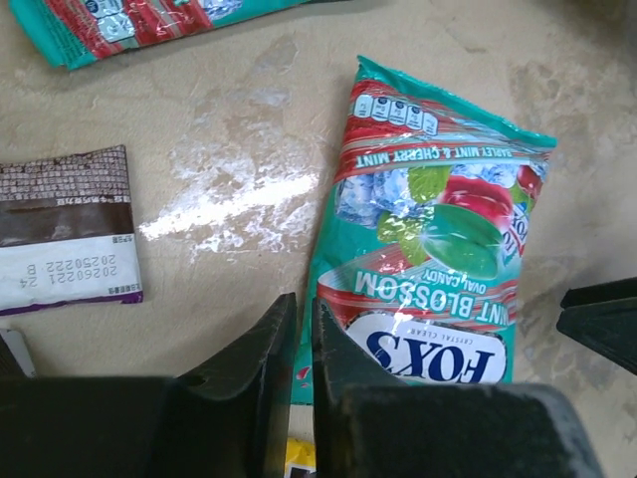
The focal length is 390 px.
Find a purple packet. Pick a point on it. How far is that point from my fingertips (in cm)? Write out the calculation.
Where the fingertips would meet: pixel (303, 306), depth ≈ 14.8 cm
Purple packet: pixel (67, 231), depth ≈ 13.6 cm
Ahead = object depth − fingertip depth = 13.6 − 14.8 = -1.2 cm
Right of the fingertips ≈ -8.3 cm
Down from the fingertips ≈ -2.8 cm
Straight-line distance = √(ahead² + right² + down²) = √((-1.2)² + (-8.3)² + (-2.8)²) = 8.8 cm
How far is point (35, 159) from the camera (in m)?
0.148
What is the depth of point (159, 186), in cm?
16.5
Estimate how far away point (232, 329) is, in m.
0.172
